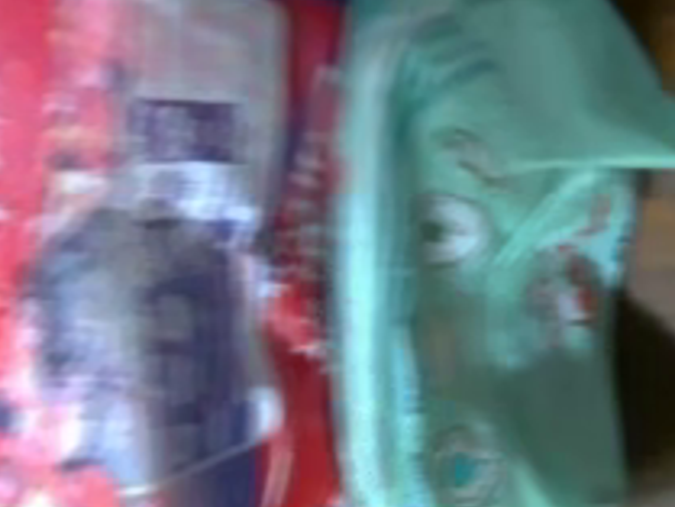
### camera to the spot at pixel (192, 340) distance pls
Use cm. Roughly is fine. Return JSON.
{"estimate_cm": 16}

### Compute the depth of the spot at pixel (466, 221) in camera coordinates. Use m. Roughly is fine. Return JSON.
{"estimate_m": 0.15}

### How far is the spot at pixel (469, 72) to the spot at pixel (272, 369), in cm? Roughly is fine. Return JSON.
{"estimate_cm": 6}

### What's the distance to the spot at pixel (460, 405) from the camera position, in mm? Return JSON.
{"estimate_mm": 154}

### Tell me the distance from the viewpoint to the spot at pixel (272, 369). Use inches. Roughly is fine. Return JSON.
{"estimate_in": 7}

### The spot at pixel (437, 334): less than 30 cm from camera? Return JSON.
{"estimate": true}

